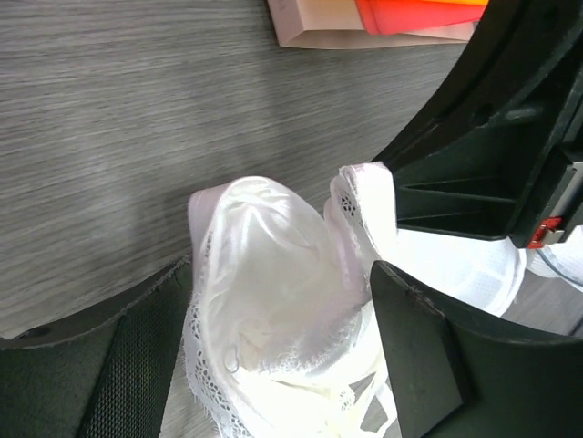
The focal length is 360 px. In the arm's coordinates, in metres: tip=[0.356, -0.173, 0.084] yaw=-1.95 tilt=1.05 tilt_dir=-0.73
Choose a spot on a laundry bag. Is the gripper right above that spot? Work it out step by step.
Laundry bag: at (559, 260)
Spot straight below the gripper: (261, 262)
Gap right in the picture ≈ 0.311 m
Gap up in the picture ≈ -0.006 m
Picture right, in the arm's axes = (cos(yaw), sin(yaw)) = (cos(-1.95), sin(-1.95)) = (-0.370, -0.929)
Picture up, in the arm's axes = (-sin(yaw), cos(yaw)) = (0.929, -0.370)
Move = gap right * picture right + gap up * picture up = 0.311 * (-0.370, -0.929) + (-0.006) * (0.929, -0.370) = (-0.121, -0.287) m
New position = tip + move = (0.356, -0.173) + (-0.121, -0.287) = (0.235, -0.460) m
Distance to move = sqrt((-0.121)^2 + (-0.287)^2) = 0.311 m
Lined up (within 0.02 m)? 0.311 >= 0.02, so no
